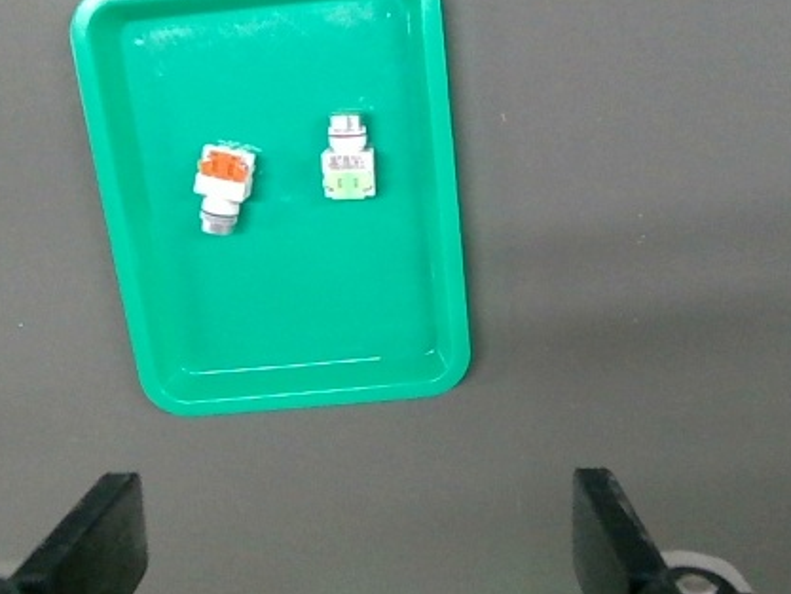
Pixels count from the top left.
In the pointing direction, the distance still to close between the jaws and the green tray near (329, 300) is 42.8cm.
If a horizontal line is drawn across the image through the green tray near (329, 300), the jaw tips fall below it.
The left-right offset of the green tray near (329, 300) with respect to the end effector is 5.4cm to the left.
